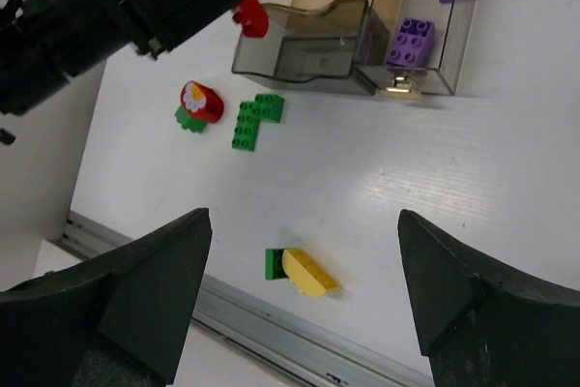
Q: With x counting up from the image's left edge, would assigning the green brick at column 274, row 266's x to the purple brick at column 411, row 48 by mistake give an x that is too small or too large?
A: too small
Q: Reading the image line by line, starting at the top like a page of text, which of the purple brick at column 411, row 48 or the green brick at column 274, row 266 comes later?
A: the green brick
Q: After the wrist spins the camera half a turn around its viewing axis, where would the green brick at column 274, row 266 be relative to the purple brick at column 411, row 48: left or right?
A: right
